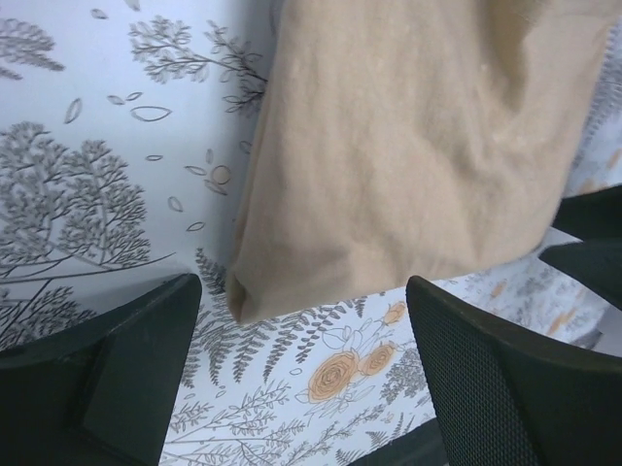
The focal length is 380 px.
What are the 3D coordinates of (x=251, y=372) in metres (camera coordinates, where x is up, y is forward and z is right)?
(-0.070, 0.196, -0.027)

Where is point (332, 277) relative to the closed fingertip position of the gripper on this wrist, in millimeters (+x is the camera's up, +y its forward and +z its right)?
(1, 11, 14)

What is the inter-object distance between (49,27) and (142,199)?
52 mm

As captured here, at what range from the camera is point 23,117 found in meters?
0.100

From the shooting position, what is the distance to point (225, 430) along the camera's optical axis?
205 millimetres

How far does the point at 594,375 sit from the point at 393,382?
0.262 meters

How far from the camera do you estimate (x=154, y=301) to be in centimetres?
11.0

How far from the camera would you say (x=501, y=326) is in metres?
0.093

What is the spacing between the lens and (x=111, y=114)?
111 millimetres

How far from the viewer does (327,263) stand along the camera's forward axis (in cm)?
15.5

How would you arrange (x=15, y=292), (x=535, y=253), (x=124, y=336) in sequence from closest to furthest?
(x=124, y=336) → (x=15, y=292) → (x=535, y=253)

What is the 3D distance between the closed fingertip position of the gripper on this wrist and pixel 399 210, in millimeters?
55

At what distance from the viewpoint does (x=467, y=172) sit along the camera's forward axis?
0.181m

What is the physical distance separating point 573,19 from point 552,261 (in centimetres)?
14.9

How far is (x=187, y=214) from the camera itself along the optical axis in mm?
138

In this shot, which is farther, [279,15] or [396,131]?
[396,131]

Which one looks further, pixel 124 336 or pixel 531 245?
pixel 531 245

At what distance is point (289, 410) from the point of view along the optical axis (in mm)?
230

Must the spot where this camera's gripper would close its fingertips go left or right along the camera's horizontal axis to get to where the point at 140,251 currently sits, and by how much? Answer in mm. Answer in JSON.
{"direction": "left", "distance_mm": 56}

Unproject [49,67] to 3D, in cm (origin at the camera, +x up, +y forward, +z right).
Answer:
(4.4, 9.8, -6.6)

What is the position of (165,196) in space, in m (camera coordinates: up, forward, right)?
(0.014, 0.131, -0.047)

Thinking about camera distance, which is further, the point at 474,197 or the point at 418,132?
the point at 474,197

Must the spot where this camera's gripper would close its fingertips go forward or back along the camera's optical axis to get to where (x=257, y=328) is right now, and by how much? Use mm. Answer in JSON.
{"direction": "forward", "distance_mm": 35}

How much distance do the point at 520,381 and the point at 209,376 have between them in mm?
145

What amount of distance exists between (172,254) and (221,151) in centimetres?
4.2

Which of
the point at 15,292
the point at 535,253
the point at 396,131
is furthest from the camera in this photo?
the point at 535,253

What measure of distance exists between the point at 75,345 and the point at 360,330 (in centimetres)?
18.2
